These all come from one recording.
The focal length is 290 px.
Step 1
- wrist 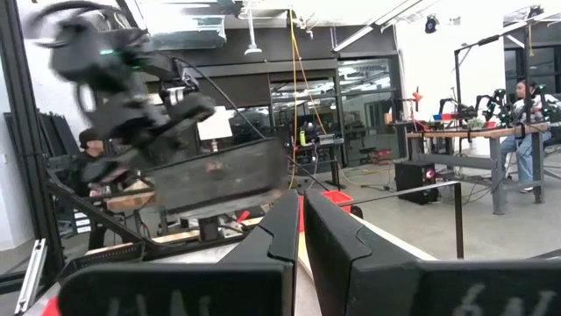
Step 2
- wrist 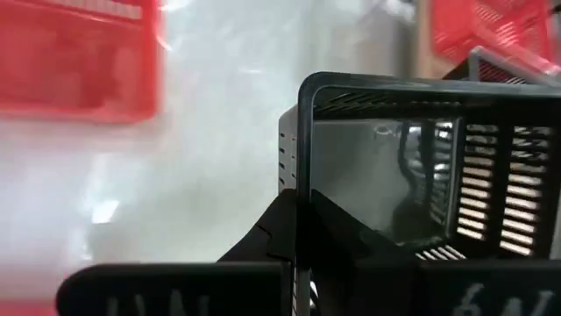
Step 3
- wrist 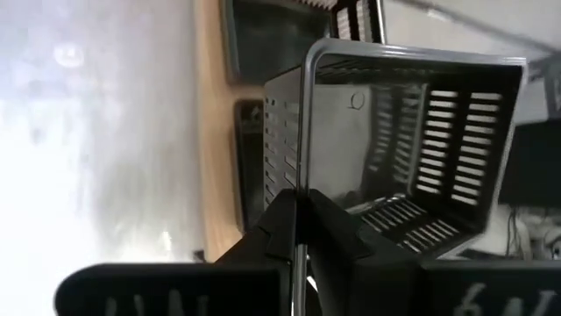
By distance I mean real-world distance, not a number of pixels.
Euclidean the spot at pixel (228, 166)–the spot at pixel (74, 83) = 0.14 meters
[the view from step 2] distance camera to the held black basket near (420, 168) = 0.16 meters
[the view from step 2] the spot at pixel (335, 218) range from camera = 0.08 meters
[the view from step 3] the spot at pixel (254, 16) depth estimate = 0.25 meters
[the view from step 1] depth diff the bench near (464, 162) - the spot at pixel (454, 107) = -0.48 meters
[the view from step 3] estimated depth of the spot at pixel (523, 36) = 2.30 meters
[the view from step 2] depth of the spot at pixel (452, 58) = 0.30 meters
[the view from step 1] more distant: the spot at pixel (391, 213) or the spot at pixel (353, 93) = the spot at pixel (353, 93)
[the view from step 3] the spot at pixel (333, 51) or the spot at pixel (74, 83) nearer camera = the spot at pixel (333, 51)
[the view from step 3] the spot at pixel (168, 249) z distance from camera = 0.25 meters
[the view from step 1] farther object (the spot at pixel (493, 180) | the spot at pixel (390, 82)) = the spot at pixel (390, 82)
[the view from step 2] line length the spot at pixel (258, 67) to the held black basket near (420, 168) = 0.17 meters
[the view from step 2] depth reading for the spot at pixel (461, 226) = 0.17 meters
